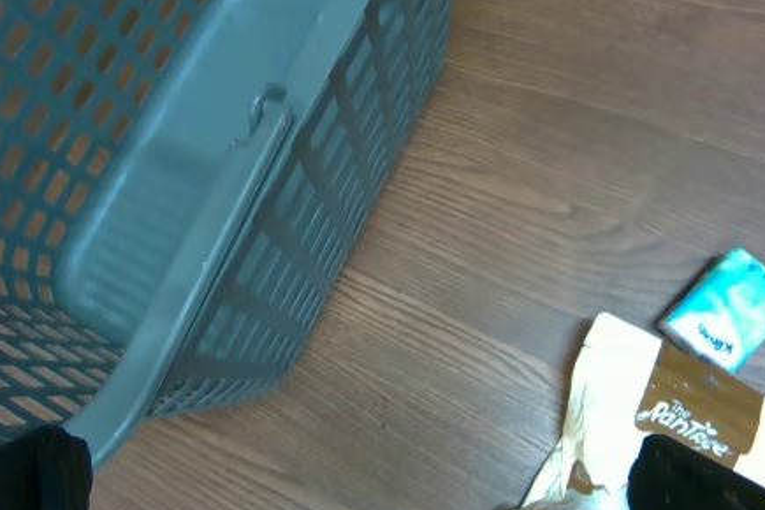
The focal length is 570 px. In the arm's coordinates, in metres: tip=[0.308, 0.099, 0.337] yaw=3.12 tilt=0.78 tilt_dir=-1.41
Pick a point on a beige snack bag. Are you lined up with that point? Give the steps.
Beige snack bag: at (646, 391)
Where the gripper would land, going straight down: (429, 445)
Offset right in the image ≈ 0.139 m
Offset up in the image ≈ 0.034 m
Image right, in the arm's axes = (cos(yaw), sin(yaw)) = (cos(3.12), sin(3.12)) = (-1.000, 0.022)
Image up, in the arm's axes = (-sin(yaw), cos(yaw)) = (-0.022, -1.000)
Move = offset right * image right + offset up * image up = 0.139 * (-1.000, 0.022) + 0.034 * (-0.022, -1.000) = (-0.140, -0.031) m
Target = tip + move = (0.308, 0.099) + (-0.140, -0.031) = (0.168, 0.068) m
Distance to move = sqrt((-0.140)^2 + (-0.031)^2) = 0.143 m
Lined up (within 0.02 m)? 0.143 >= 0.02, so no
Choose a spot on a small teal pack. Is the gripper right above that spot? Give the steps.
Small teal pack: at (741, 301)
Where the gripper would land, going straight down: (429, 445)
Offset right in the image ≈ 0.211 m
Offset up in the image ≈ 0.093 m
Image right, in the arm's axes = (cos(yaw), sin(yaw)) = (cos(3.12), sin(3.12)) = (-1.000, 0.022)
Image up, in the arm's axes = (-sin(yaw), cos(yaw)) = (-0.022, -1.000)
Move = offset right * image right + offset up * image up = 0.211 * (-1.000, 0.022) + 0.093 * (-0.022, -1.000) = (-0.213, -0.088) m
Target = tip + move = (0.308, 0.099) + (-0.213, -0.088) = (0.095, 0.011) m
Distance to move = sqrt((-0.213)^2 + (-0.088)^2) = 0.230 m
Lined up (within 0.02 m)? 0.230 >= 0.02, so no
